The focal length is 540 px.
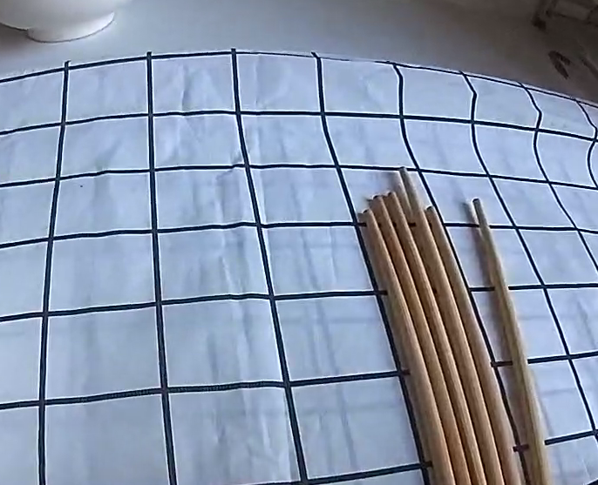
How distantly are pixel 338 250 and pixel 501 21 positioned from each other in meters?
0.377

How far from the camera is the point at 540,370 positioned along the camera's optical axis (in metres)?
0.224

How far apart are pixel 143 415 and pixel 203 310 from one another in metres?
0.050

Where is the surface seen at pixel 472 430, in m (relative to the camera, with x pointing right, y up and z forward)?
(0.070, -0.071, 0.194)

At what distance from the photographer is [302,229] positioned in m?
0.247

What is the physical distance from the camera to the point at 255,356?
0.201 meters

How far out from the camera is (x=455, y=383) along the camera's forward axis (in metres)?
0.206

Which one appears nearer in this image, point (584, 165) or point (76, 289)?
point (76, 289)

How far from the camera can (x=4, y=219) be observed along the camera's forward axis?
224mm

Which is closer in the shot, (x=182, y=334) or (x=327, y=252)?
(x=182, y=334)

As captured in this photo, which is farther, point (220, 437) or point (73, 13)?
point (73, 13)

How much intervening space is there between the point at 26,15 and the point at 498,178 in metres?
0.304

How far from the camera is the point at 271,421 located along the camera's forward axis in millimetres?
186

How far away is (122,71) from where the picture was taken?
0.915ft

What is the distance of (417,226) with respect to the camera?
0.258 meters

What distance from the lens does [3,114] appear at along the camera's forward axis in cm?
25.9

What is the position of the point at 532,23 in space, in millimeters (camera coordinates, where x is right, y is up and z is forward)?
(244, 244, 496)

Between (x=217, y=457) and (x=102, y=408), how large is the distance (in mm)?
46

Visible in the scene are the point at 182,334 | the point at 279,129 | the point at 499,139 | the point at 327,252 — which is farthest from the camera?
the point at 499,139

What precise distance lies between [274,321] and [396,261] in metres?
0.066

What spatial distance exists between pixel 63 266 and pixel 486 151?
24.7 cm

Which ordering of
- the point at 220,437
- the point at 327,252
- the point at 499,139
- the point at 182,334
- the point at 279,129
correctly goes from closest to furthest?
1. the point at 220,437
2. the point at 182,334
3. the point at 327,252
4. the point at 279,129
5. the point at 499,139

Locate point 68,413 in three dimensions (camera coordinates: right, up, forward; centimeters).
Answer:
(-8.4, -5.9, 17.3)
